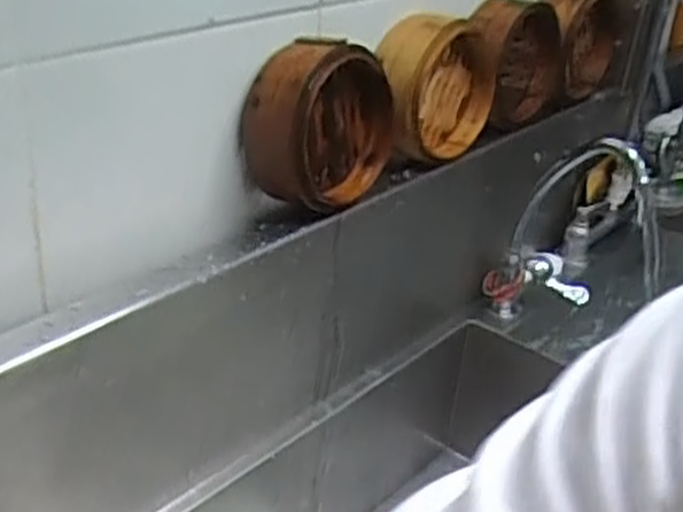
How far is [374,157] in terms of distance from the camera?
0.874 metres

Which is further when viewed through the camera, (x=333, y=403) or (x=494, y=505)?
(x=333, y=403)

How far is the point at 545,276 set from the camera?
43.21 inches

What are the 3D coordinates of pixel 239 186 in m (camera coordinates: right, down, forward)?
(-0.092, -0.063, 0.791)

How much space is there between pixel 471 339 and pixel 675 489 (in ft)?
2.871

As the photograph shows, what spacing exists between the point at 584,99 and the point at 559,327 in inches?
12.07

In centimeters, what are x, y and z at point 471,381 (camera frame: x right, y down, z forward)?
(16.3, 15.8, 111.3)

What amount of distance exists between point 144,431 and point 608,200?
2.614 ft

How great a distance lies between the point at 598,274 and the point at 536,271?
17.1 centimetres

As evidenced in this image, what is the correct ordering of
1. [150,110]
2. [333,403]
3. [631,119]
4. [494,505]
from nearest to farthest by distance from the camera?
1. [494,505]
2. [150,110]
3. [333,403]
4. [631,119]

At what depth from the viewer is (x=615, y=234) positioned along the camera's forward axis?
4.229 feet

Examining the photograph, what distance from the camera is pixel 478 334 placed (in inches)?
41.42

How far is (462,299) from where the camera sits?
3.657 feet

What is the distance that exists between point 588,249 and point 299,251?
1.978 ft

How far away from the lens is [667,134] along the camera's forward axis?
4.236 ft

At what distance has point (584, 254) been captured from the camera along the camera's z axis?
1225 millimetres

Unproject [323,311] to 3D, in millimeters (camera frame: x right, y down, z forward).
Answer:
(-18, 54, 849)

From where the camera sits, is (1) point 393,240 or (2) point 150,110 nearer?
(2) point 150,110

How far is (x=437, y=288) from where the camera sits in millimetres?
1073

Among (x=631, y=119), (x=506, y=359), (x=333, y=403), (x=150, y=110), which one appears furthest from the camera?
(x=631, y=119)

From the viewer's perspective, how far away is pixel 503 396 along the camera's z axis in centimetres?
114.0

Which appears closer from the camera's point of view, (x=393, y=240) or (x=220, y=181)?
(x=220, y=181)

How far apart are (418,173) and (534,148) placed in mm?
262
